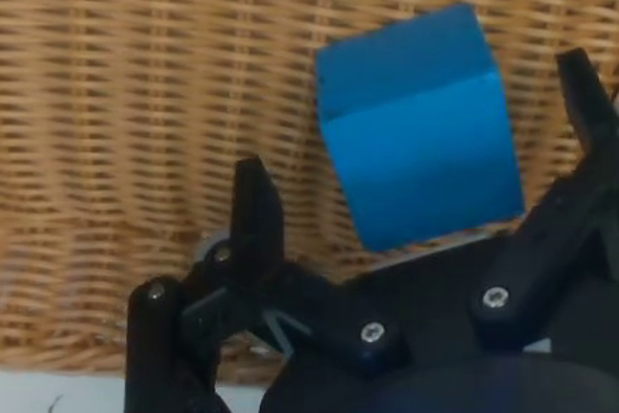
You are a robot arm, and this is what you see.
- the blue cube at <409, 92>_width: 1.9 in.
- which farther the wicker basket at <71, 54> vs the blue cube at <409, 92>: The wicker basket.
